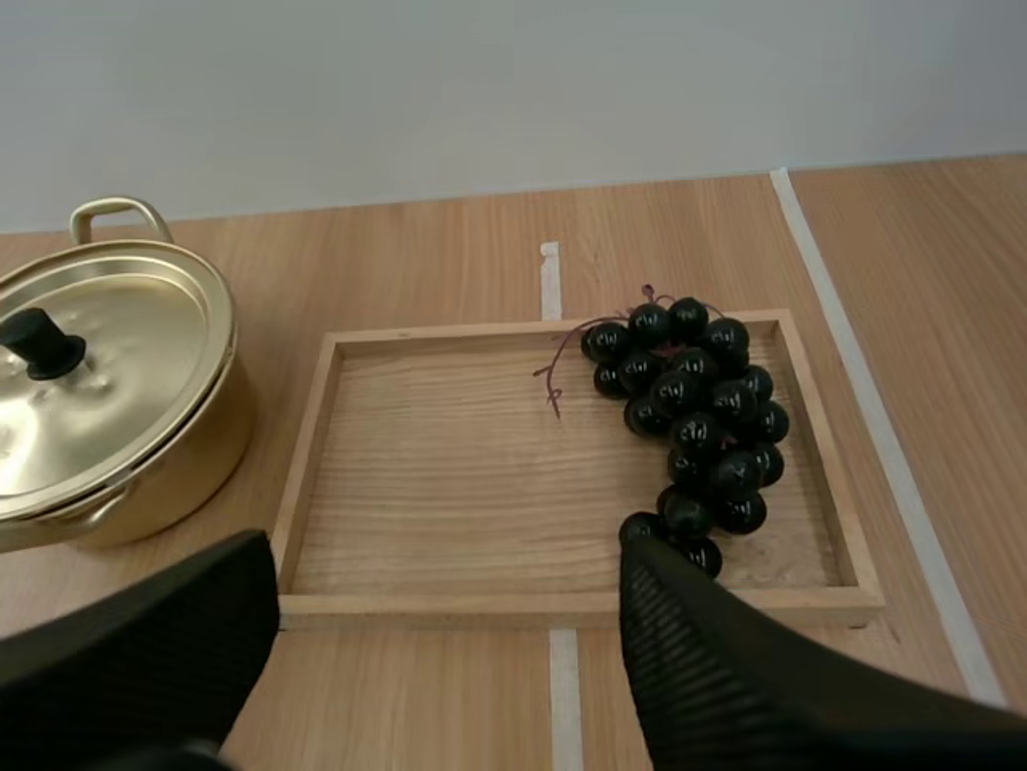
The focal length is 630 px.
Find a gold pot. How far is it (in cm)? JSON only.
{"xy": [125, 400], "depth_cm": 28.2}
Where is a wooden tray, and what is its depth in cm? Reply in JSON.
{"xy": [443, 505], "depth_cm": 30.6}
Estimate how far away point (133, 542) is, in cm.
32.1
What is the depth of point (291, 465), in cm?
31.0
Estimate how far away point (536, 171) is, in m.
0.441
